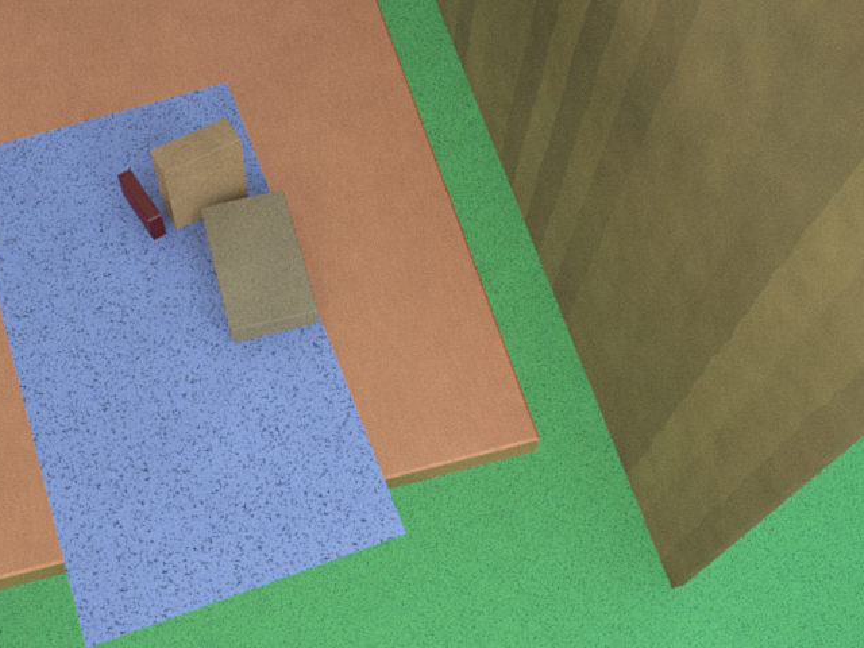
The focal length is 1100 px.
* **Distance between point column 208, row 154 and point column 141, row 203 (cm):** 7.6 centimeters
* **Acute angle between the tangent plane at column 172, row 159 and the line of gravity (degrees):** 89°
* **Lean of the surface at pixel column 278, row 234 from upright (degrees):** 90°
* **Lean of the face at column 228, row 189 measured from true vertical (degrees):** 0°
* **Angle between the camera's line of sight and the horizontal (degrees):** 63°
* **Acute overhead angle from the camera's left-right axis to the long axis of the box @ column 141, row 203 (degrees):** 55°
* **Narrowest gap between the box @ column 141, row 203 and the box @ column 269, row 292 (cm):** 3.0 centimeters
